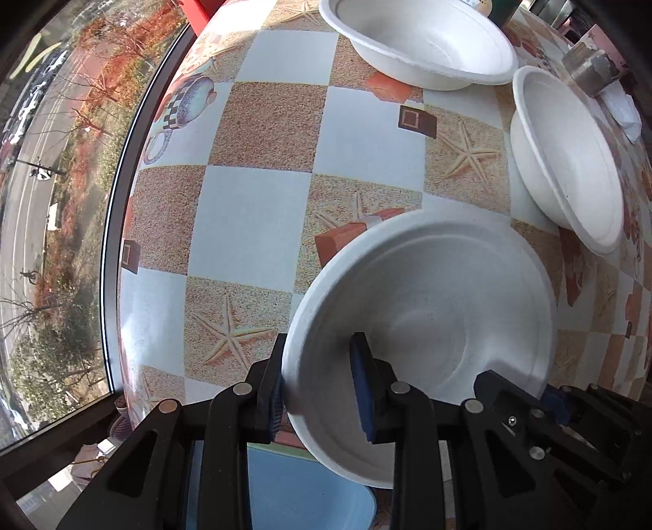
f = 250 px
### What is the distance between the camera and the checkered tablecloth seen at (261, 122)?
13.1 cm

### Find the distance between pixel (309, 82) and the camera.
12.8 cm

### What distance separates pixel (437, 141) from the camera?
12.5 cm

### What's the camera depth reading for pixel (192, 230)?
13.7 cm

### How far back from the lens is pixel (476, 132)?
12.2 cm

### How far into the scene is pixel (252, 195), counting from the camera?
13.3 cm

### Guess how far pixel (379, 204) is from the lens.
12.9 cm

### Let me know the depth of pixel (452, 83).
11.5 cm

